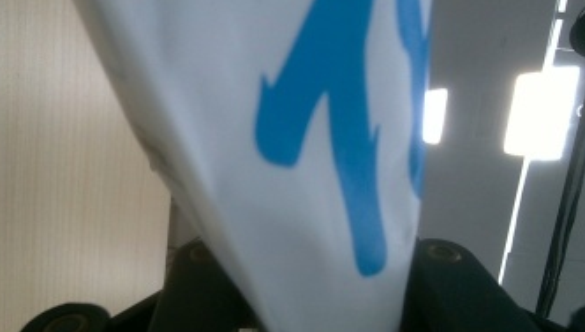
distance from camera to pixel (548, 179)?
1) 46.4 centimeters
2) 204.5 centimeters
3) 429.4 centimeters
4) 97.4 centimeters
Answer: 2
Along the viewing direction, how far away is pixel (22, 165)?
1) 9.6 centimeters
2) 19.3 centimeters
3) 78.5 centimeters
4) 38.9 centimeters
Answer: 2
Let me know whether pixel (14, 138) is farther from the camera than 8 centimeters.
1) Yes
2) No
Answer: 1
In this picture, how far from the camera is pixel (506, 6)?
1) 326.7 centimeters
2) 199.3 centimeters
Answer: 2
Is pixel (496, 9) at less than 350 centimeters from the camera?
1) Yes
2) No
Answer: 1
